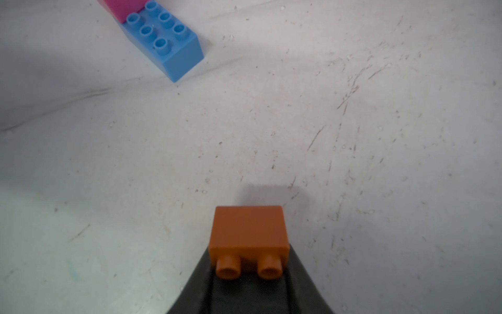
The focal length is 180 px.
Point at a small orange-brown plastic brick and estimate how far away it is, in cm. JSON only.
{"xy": [248, 242], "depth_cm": 7.0}
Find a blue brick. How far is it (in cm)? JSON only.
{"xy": [164, 39], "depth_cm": 11.7}
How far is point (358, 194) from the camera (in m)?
0.108
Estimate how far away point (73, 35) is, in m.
0.153
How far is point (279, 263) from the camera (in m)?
0.069
